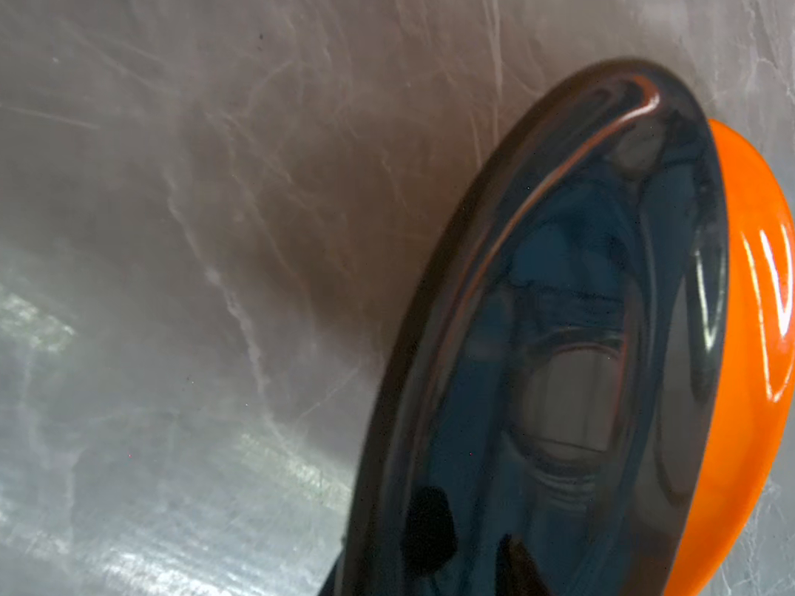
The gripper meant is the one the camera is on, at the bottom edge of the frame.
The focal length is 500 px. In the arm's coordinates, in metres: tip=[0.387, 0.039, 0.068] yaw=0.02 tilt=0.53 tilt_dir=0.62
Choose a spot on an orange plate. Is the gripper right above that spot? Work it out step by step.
Orange plate: pixel (756, 378)
Spot straight below the gripper: (345, 438)
Error right in the image: about 0.161 m
Error up in the image: about -0.003 m
Image right, in the arm's axes = (cos(yaw), sin(yaw)) = (cos(0.02), sin(0.02)) = (1.000, 0.020)
Image up, in the arm's axes = (-sin(yaw), cos(yaw)) = (-0.020, 1.000)
Move = error right * image right + error up * image up = 0.161 * (1.000, 0.020) + (-0.003) * (-0.020, 1.000) = (0.161, 0.000) m
New position = tip + move = (0.387, 0.039) + (0.161, 0.000) = (0.548, 0.039) m
Distance to move = sqrt(0.161^2 + 0.000^2) = 0.161 m
Lined up (within 0.02 m)? 0.161 >= 0.02, so no
